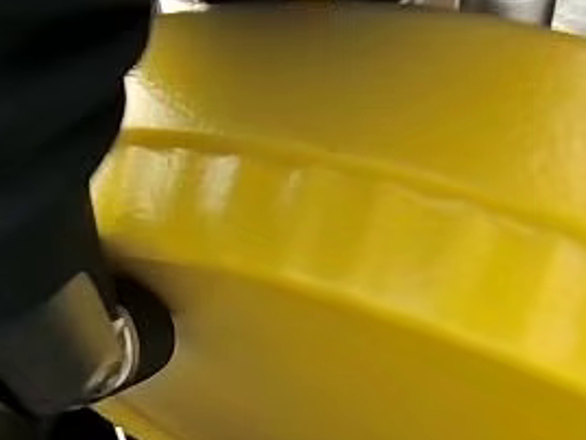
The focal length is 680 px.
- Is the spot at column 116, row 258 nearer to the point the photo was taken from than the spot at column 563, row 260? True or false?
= False.
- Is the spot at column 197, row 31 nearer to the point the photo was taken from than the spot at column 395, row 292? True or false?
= False.
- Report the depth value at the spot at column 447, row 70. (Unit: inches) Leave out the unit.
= 3.2
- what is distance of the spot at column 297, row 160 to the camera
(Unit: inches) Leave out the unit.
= 3.3
